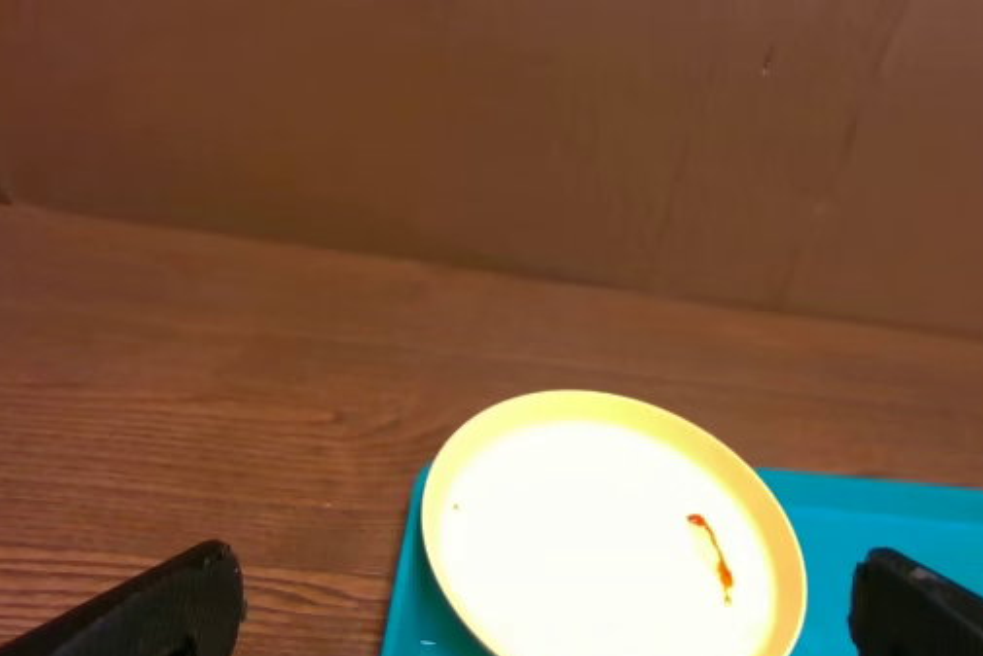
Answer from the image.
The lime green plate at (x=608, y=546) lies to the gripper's right.
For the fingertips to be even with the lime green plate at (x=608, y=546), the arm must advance 178mm.
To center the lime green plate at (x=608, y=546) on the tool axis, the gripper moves 31mm to the right and 161mm down.
